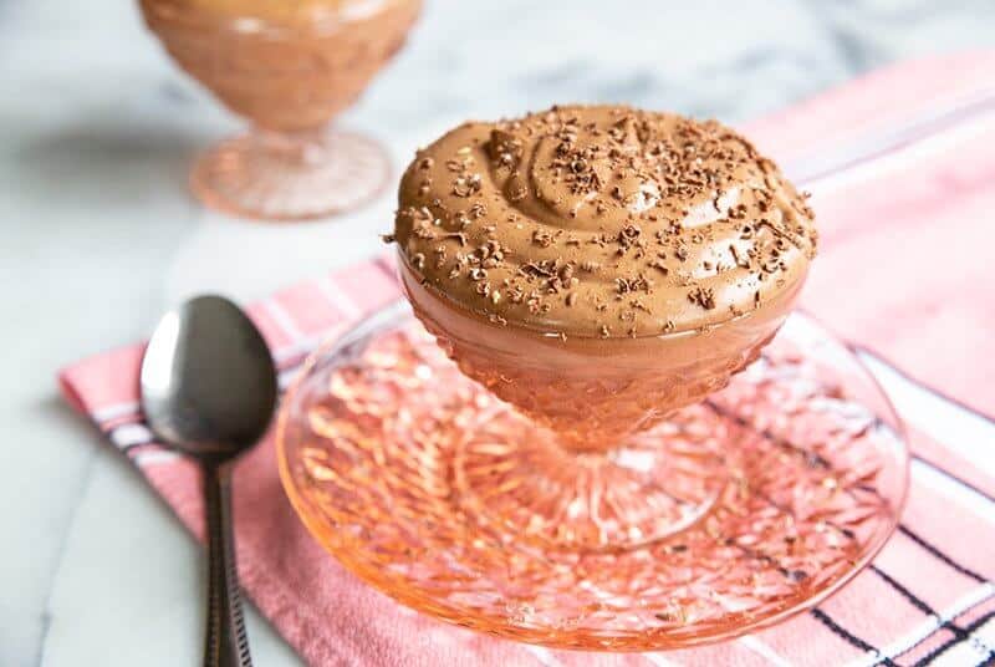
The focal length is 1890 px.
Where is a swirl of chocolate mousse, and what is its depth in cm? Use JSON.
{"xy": [602, 222], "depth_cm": 41.6}
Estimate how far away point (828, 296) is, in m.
0.532
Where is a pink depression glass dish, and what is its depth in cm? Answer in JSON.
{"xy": [581, 512], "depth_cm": 45.2}
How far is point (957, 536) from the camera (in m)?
0.441
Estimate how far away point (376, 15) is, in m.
0.576
